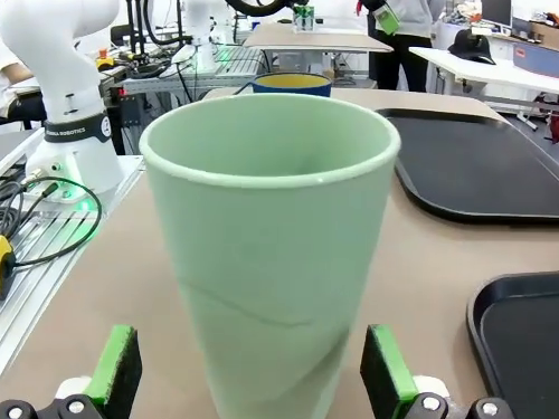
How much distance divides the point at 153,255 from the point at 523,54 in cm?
162.3

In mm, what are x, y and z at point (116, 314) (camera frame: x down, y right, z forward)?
(77, -119, 274)

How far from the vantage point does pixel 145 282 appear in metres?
0.307

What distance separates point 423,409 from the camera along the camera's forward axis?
0.086 metres

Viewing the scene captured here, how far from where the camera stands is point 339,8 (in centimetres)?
398.6

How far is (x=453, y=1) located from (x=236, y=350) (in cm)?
497.8

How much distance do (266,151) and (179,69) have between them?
1634mm

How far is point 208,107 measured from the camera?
159 millimetres

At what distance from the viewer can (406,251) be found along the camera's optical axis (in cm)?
33.9

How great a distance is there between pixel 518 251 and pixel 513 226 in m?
0.047

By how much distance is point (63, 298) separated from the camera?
0.936 feet

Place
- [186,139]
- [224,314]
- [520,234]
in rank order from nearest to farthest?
[224,314] < [186,139] < [520,234]

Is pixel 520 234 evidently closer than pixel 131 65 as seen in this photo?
Yes

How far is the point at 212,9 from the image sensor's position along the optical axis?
1.618 metres

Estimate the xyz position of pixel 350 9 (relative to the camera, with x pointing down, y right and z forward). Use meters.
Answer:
(-2.163, 0.785, 3.971)

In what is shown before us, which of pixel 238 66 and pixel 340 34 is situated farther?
pixel 340 34

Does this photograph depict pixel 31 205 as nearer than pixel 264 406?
No

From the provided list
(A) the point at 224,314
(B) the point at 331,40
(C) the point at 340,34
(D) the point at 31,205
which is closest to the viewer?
(A) the point at 224,314

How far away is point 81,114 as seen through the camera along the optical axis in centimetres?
62.3

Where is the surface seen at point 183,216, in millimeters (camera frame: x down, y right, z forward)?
(2, -27, 110)

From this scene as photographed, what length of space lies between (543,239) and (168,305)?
1.181ft

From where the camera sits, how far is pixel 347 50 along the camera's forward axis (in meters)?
1.565

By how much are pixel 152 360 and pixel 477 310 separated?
0.226 metres
